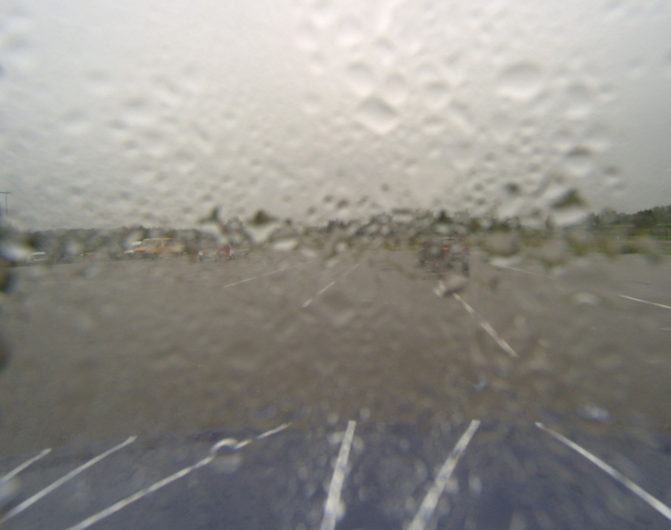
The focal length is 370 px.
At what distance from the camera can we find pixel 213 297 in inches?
432

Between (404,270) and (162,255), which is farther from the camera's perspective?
(162,255)

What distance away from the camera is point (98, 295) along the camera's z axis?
1223cm

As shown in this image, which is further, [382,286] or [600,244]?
[600,244]

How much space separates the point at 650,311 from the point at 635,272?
6.98 meters

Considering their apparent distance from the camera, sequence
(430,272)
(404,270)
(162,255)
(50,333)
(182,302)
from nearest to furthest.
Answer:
(50,333), (182,302), (430,272), (404,270), (162,255)

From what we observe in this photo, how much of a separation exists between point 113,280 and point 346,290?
1165 centimetres

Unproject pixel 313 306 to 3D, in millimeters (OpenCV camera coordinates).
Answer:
(-483, 982, 8935)

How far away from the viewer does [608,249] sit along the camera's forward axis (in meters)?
22.5

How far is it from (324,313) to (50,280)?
1584 cm

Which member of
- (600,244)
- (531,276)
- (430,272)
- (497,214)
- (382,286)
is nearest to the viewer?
(382,286)

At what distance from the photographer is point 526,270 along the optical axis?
15.1 metres

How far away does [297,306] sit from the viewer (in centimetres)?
907

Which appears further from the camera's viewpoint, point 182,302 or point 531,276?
point 531,276

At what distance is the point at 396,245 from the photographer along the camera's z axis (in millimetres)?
37093

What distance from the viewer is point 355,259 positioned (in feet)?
89.8

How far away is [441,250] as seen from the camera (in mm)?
17631

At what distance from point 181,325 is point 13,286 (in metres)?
12.8

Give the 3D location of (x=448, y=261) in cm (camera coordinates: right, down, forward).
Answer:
(556, -17, 1762)

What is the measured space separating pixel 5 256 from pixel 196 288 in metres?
38.8

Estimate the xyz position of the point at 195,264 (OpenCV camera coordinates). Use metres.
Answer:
(-9.55, -0.11, 25.95)

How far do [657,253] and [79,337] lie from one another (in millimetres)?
24762

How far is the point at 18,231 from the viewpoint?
4615cm
